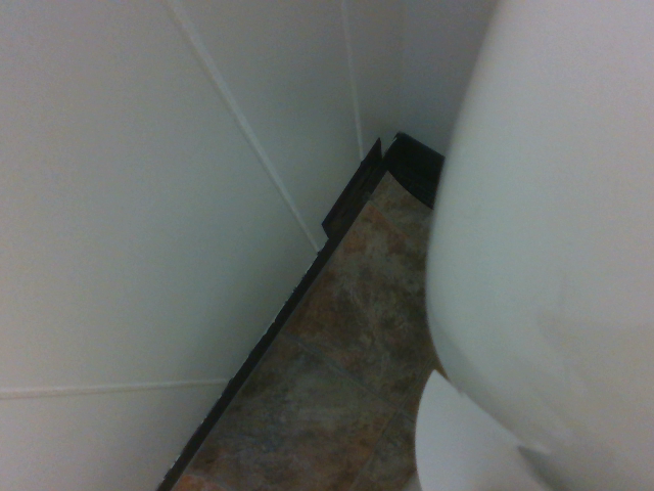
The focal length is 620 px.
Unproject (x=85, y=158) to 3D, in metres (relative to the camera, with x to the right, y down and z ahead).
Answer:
(-0.097, -0.032, 0.249)

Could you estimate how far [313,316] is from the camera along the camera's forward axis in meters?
0.75

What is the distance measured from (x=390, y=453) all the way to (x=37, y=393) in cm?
48.2

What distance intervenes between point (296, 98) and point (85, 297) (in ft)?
0.57

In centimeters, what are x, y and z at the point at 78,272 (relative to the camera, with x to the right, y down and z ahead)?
(-11.7, 1.6, 29.2)

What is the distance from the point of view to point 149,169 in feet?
0.96

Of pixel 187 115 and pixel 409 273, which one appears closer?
pixel 187 115

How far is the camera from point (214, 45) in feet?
0.92

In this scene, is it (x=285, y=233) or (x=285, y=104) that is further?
(x=285, y=233)

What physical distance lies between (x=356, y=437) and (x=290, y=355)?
0.397ft

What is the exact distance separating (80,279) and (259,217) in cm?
17.7

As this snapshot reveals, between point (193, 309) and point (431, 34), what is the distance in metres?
0.27

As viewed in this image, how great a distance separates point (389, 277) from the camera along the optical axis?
2.464 ft

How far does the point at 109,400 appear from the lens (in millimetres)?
412

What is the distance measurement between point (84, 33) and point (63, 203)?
0.07 meters

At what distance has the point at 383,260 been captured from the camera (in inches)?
29.63

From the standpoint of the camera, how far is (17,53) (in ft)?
0.63

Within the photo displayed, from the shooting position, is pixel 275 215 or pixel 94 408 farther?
pixel 275 215

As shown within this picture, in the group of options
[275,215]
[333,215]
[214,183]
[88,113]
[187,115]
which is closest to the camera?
[88,113]

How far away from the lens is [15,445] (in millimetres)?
336

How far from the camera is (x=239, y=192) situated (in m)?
0.40

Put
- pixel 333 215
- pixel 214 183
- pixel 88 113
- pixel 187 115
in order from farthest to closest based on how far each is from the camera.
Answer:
pixel 333 215, pixel 214 183, pixel 187 115, pixel 88 113

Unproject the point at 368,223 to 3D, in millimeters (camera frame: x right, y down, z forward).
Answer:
(48, -19, 753)
